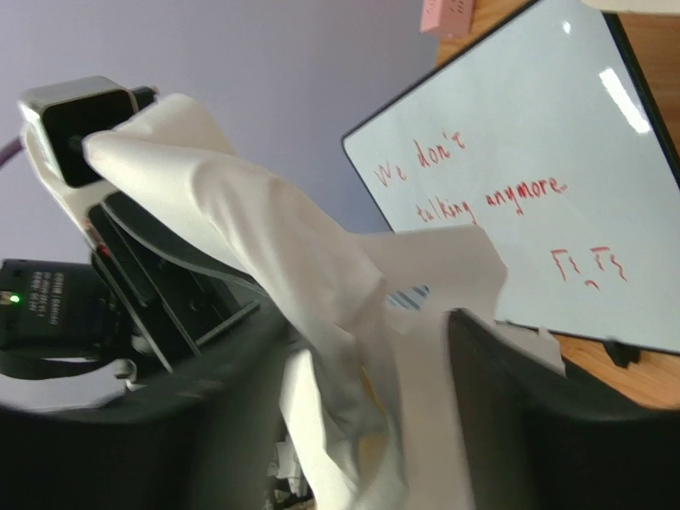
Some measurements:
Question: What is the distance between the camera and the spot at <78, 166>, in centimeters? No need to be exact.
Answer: 21 centimeters

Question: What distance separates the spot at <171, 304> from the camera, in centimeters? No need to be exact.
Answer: 21 centimeters

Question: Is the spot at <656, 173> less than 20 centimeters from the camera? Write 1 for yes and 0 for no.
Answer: 0

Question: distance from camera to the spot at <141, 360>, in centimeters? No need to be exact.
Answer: 30 centimeters

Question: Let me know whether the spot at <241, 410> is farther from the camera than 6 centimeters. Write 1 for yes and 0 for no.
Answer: 1

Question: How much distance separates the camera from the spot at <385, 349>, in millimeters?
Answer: 125 millimeters

